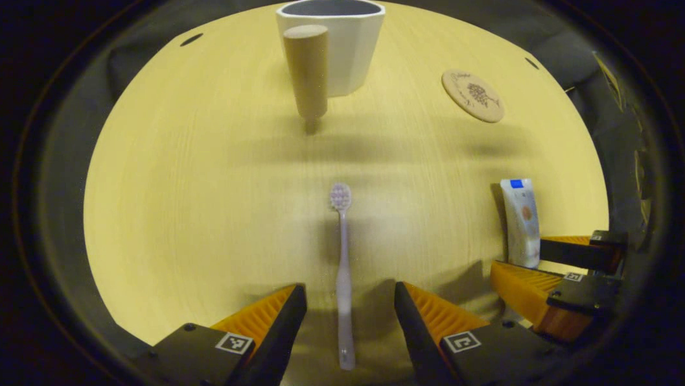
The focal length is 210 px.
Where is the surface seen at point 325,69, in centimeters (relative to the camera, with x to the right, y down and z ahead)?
(-1.0, -8.2, 10.1)

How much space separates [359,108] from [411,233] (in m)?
0.13

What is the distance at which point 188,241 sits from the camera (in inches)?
5.45

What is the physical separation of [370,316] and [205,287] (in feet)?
0.46

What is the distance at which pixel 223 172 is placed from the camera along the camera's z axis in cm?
15.5

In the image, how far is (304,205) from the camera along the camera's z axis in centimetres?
15.3

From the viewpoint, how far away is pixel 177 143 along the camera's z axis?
16.0cm

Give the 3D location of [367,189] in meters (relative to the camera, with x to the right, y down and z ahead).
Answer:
(0.020, -0.003, 0.160)

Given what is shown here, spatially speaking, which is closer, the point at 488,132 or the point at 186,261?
the point at 186,261

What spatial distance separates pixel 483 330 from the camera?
0.187 ft

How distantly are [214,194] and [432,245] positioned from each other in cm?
18.6

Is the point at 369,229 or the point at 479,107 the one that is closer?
the point at 369,229

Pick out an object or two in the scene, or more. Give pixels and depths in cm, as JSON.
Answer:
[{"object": "slim pale-lilac plastic toothbrush", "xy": [342, 276], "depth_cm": 13.7}]

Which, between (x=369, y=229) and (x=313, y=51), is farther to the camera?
(x=369, y=229)

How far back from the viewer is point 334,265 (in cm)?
14.3

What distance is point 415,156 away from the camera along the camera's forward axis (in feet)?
0.56

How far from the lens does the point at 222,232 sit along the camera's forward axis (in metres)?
0.14
